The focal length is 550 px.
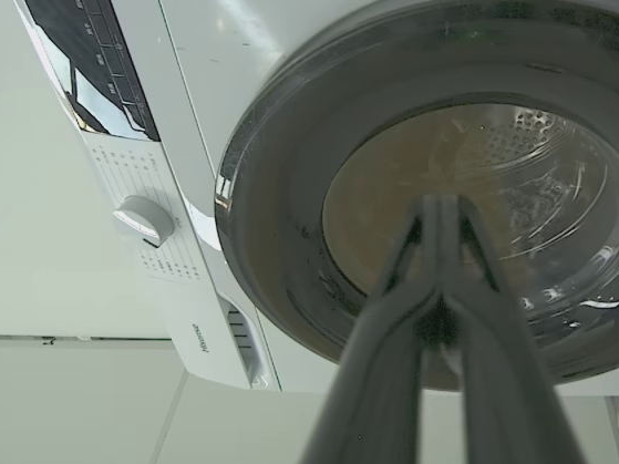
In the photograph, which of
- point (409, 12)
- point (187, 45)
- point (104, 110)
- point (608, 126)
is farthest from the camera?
point (104, 110)

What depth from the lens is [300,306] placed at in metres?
0.60

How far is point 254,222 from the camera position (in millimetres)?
503

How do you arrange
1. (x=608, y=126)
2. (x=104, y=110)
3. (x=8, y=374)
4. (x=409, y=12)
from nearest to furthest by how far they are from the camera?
(x=409, y=12), (x=608, y=126), (x=104, y=110), (x=8, y=374)

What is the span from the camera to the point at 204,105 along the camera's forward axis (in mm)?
487

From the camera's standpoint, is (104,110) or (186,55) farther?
(104,110)

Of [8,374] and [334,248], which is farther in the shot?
[8,374]

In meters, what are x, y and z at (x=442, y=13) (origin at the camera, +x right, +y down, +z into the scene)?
(0.082, -0.140, 0.331)

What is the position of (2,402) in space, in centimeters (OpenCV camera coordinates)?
(-78.3, 43.7, 165.5)

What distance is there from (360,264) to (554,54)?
1.057ft

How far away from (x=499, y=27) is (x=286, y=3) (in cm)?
16.2

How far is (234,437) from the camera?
1.41 meters

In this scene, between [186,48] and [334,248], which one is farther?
[334,248]

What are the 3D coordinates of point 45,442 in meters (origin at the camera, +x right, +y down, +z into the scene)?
(-0.624, 0.503, 1.527)

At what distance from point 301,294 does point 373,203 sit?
0.392 feet

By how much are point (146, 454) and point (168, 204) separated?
40.60 inches

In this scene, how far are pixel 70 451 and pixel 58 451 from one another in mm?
32

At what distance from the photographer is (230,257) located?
54.2 centimetres

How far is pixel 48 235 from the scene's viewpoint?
1521 mm

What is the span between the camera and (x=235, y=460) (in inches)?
53.56

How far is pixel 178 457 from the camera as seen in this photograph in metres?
1.40

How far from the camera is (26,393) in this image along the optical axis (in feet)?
5.49

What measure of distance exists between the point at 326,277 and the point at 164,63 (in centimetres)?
25.5
